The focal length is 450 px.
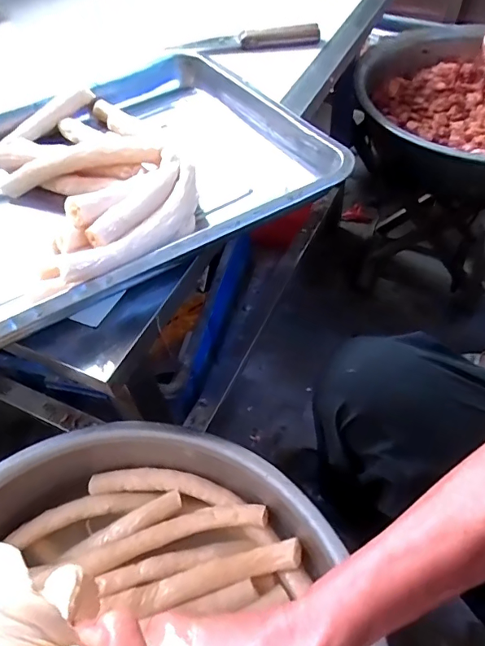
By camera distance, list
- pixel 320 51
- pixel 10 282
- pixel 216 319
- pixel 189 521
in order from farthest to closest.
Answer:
1. pixel 216 319
2. pixel 320 51
3. pixel 189 521
4. pixel 10 282

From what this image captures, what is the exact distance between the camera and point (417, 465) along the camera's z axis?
0.322 metres

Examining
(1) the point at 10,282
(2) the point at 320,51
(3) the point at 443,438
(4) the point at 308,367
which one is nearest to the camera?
(3) the point at 443,438

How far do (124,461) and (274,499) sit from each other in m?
0.165

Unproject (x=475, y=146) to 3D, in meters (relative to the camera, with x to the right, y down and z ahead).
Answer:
(0.364, -0.275, 0.705)

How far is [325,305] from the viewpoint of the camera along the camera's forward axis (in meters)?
1.024

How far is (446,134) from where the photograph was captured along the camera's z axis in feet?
2.443

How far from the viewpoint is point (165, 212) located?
357mm

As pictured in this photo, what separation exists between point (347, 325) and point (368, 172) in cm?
46.4

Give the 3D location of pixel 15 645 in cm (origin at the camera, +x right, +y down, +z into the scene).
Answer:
(-8.9, 12.7, 17.7)

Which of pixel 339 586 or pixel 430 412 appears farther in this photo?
pixel 430 412

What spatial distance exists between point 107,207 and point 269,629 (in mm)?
295

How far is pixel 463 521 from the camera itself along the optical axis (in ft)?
0.847

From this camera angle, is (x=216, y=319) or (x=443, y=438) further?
(x=216, y=319)

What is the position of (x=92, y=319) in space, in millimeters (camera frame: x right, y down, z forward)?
(-120, -3, 361)

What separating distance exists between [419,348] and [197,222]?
8.91 inches

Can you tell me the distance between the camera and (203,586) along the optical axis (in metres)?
0.413

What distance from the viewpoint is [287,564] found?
0.411 m

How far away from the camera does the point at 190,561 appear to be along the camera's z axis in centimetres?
43.1

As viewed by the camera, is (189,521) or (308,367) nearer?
(189,521)

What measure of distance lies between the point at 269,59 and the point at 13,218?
1.458 feet

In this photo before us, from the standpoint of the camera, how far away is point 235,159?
0.534 meters

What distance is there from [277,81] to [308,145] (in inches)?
12.07
